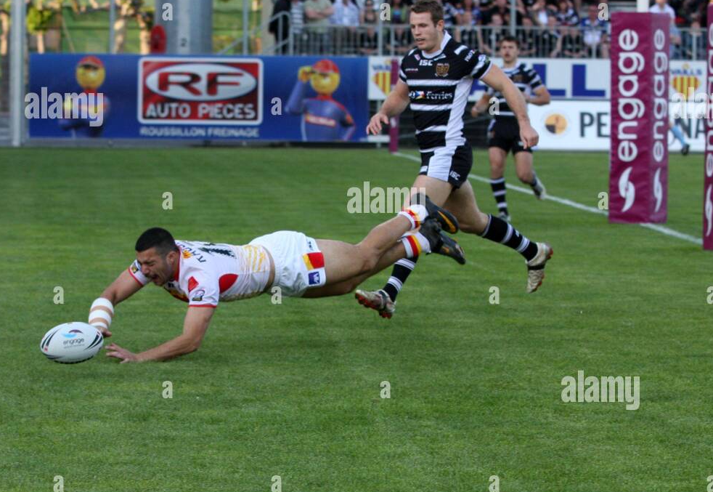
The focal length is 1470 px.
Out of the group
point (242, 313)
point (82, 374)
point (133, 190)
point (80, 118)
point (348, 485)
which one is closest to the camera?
point (348, 485)

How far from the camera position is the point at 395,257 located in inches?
388

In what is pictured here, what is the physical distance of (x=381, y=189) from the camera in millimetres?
21945

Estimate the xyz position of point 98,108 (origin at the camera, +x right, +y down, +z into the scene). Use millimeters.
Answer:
(-5632, -2995, 32256)

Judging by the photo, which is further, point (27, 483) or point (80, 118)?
point (80, 118)

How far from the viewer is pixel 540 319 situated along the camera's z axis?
34.6 feet

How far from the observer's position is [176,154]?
3021 centimetres

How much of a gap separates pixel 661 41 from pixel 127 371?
10.9 m

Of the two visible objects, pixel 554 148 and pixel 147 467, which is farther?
pixel 554 148

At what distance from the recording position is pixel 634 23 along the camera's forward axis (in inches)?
692

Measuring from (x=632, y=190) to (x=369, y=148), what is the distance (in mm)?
15370

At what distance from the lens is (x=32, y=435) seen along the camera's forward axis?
22.8 ft

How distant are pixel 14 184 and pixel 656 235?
1015 centimetres

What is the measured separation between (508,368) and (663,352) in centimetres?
116

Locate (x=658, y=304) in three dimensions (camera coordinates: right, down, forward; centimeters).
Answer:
(230, 45, 1122)

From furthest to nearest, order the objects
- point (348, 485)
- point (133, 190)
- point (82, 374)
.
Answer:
point (133, 190) > point (82, 374) > point (348, 485)

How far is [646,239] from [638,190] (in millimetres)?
1890

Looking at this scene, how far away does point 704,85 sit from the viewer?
109 ft

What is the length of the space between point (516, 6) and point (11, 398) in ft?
91.2

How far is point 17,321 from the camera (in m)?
10.3

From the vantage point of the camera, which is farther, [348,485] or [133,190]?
[133,190]

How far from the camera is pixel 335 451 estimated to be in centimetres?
665

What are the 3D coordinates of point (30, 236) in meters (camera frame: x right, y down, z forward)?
(-3.43, -0.10, 15.59)
